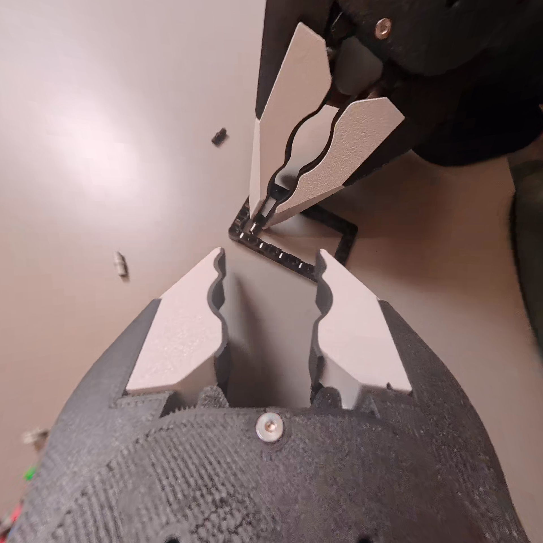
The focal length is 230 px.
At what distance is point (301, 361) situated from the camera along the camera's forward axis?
155 millimetres

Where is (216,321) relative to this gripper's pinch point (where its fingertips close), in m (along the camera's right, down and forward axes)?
(-0.020, 0.032, -0.071)

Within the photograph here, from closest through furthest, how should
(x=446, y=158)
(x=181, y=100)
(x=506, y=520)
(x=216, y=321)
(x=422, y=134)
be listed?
1. (x=506, y=520)
2. (x=216, y=321)
3. (x=422, y=134)
4. (x=181, y=100)
5. (x=446, y=158)

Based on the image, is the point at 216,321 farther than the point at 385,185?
No

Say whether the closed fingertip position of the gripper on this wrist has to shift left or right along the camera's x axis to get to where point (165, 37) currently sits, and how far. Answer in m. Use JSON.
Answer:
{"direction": "left", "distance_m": 0.098}

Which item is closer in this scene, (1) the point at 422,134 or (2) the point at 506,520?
(2) the point at 506,520

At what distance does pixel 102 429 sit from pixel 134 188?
16.4 centimetres

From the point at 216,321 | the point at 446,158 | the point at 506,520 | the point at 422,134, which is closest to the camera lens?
the point at 506,520

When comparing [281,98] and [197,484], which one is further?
[281,98]

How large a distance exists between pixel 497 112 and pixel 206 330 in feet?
1.118

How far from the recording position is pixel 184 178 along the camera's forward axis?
0.178 metres

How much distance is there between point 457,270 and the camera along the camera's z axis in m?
0.195

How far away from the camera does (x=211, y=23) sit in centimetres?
22.5

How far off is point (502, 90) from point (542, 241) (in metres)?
0.142

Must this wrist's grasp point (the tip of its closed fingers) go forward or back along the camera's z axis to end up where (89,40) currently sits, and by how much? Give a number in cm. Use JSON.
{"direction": "forward", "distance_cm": 4.4}

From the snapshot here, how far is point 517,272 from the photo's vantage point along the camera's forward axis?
204mm

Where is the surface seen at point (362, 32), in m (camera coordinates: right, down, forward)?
(0.038, -0.100, 0.095)

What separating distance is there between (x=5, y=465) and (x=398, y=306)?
0.254m

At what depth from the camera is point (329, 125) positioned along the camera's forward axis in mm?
216

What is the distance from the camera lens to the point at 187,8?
0.226 m

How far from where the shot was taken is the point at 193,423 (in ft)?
0.165

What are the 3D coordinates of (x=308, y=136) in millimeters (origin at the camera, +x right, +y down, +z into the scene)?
(34, -123, 208)

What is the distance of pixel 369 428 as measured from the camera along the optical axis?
5.0cm

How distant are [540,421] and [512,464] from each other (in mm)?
41

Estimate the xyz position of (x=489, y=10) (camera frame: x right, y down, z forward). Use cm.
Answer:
(8.0, -9.6, 8.4)

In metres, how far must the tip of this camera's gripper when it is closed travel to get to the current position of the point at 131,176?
0.121

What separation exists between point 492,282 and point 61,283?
12.94 inches
